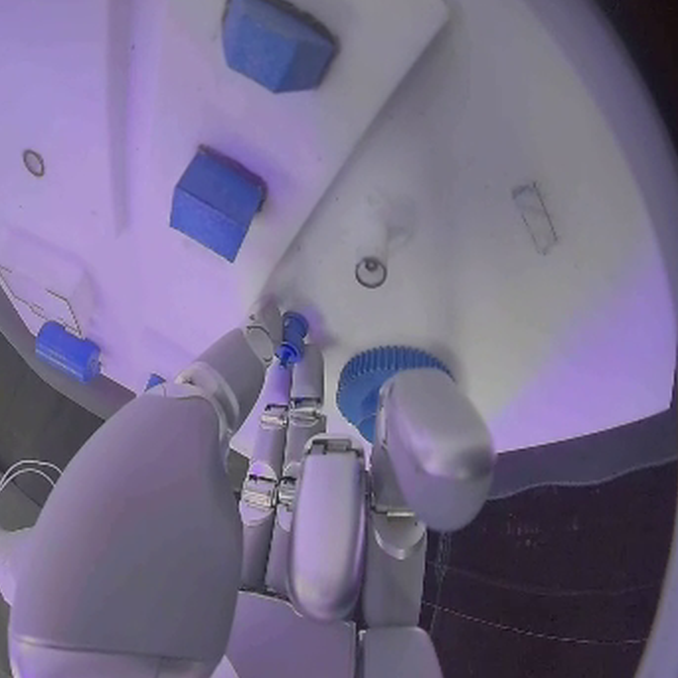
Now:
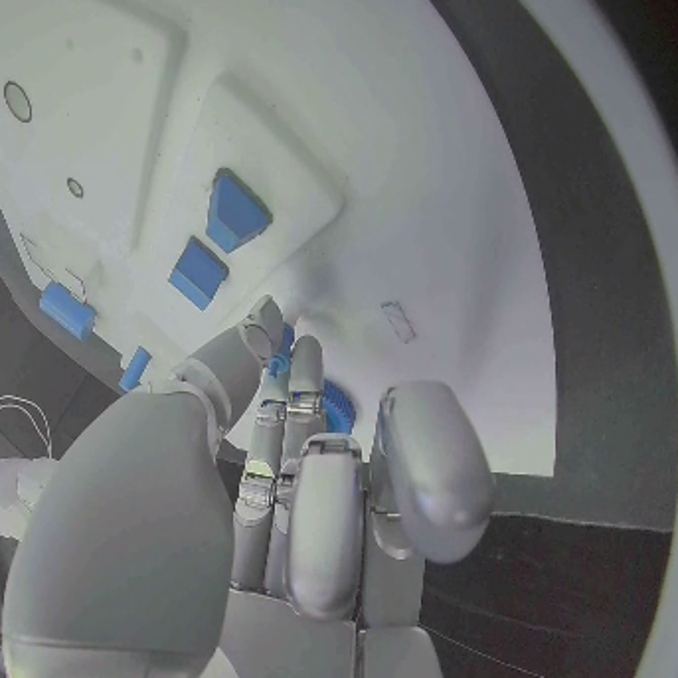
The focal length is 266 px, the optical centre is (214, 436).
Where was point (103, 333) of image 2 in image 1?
[113, 372]
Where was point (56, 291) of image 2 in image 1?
[51, 331]
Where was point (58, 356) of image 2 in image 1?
[81, 415]
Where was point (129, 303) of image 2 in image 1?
[132, 319]
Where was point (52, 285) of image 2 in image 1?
[46, 325]
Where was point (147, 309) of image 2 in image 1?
[154, 319]
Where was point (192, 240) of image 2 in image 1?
[200, 150]
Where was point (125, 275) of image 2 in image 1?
[120, 278]
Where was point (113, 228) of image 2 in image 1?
[88, 200]
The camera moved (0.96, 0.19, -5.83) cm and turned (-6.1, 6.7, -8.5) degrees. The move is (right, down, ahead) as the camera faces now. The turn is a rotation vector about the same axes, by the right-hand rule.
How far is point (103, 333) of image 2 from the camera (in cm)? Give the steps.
Match in image 1: (113, 372)
Lens distortion: too large to triangulate
Depth by eye ≈ 32.4 cm
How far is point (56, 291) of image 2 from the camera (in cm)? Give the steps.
Match in image 1: (51, 331)
Lens distortion: too large to triangulate
Depth by eye ≈ 24.9 cm
